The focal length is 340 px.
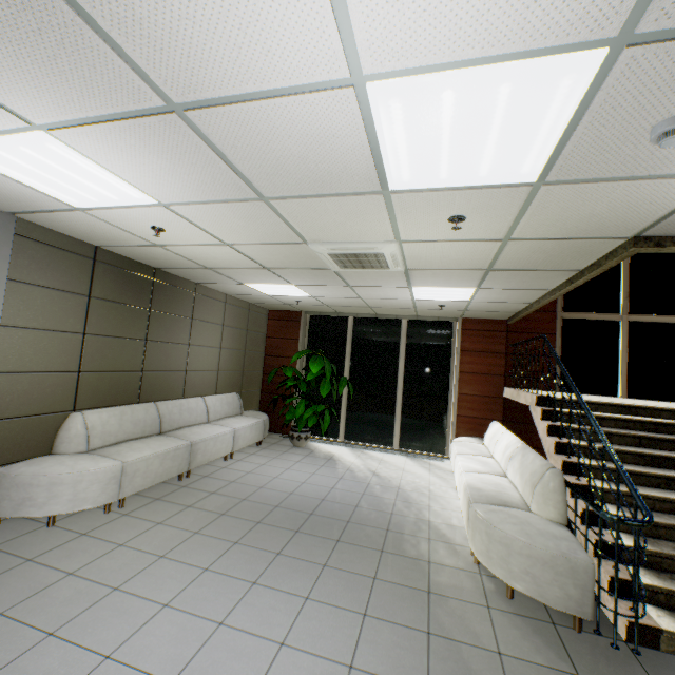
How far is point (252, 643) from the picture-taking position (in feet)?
7.78

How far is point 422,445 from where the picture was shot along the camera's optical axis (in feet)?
26.6

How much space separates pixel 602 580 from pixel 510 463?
1.63 m

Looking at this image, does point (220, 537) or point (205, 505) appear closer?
point (220, 537)

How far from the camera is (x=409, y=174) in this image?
2234mm

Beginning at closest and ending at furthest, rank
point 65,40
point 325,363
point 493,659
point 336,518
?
point 65,40, point 493,659, point 336,518, point 325,363

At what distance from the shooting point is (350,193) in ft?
8.45

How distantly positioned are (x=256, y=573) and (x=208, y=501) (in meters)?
1.73

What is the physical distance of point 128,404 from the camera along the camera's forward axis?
16.9 ft

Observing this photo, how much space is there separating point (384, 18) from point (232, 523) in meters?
4.61

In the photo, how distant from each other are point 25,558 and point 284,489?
293 cm

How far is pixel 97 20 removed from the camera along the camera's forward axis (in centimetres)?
134

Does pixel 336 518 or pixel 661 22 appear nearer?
pixel 661 22

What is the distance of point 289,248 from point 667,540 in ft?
16.2

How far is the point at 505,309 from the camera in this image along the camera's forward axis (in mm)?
6543

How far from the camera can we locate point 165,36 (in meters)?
1.39

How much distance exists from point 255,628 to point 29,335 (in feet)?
12.6

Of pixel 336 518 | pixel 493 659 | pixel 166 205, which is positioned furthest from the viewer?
pixel 336 518

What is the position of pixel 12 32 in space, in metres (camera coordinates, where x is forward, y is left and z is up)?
(1.42, 1.37, 1.29)

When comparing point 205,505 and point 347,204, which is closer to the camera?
point 347,204

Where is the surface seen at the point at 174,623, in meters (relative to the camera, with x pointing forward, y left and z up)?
(2.49, 1.20, -2.11)

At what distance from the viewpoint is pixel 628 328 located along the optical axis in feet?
23.7

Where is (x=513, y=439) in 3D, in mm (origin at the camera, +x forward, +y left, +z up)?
(5094, -2650, -1536)
